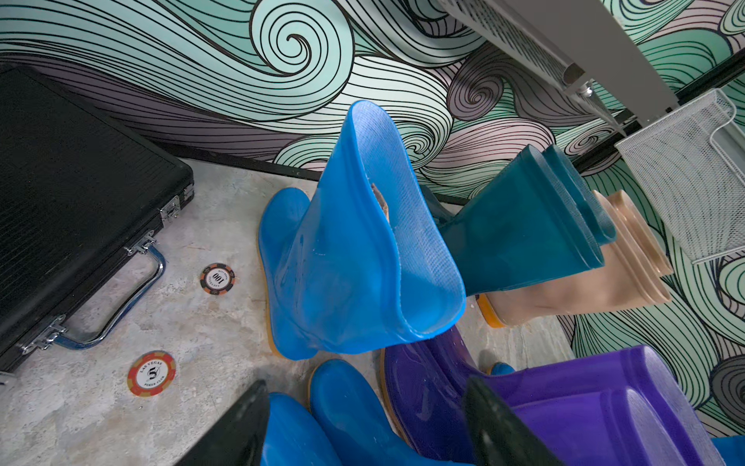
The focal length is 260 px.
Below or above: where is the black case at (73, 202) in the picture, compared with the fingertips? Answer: Above.
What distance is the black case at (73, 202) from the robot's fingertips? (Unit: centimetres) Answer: 34 cm.
